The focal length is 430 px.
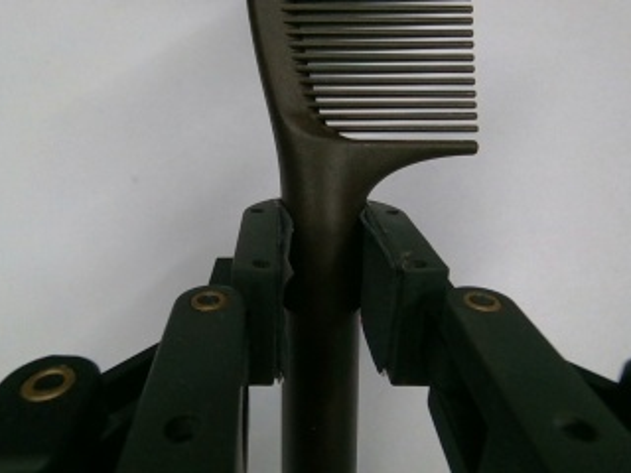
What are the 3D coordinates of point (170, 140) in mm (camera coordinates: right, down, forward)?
(-63, -41, 181)

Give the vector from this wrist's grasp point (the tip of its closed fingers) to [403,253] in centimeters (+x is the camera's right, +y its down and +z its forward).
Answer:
(1.3, -0.3, -2.8)

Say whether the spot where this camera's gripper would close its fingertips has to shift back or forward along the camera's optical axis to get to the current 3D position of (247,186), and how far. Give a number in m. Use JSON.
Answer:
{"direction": "forward", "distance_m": 0.064}

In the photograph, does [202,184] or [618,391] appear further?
[202,184]

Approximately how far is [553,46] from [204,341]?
23.8cm

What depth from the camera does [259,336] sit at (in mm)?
79

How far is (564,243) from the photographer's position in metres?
0.181

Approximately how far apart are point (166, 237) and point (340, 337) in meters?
0.093

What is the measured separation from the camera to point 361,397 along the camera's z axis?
0.151 meters

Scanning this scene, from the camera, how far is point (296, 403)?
102mm

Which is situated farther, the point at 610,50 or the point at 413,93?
the point at 610,50

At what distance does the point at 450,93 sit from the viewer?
10.0 cm

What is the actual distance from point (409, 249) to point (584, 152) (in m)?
0.158

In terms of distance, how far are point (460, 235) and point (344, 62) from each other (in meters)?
0.103

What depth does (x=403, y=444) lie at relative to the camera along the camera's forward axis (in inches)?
5.76

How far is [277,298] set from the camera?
7.8 centimetres

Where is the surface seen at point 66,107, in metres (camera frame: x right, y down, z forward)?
(-0.111, -0.058, 0.182)

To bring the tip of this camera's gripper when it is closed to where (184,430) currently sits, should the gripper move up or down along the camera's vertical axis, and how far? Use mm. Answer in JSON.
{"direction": "down", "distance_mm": 17}

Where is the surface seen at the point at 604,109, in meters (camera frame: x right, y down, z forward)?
(0.137, -0.060, 0.209)

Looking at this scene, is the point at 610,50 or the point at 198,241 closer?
the point at 198,241

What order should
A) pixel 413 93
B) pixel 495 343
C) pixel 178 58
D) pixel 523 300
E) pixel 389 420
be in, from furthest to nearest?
pixel 178 58, pixel 523 300, pixel 389 420, pixel 413 93, pixel 495 343

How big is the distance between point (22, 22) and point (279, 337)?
0.711ft

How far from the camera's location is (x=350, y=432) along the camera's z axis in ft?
0.344

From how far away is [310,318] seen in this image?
100mm

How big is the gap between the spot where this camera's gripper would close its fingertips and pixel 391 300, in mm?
34

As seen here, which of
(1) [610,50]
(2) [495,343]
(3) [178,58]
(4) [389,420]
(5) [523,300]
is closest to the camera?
(2) [495,343]

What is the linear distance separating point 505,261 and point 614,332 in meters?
0.047
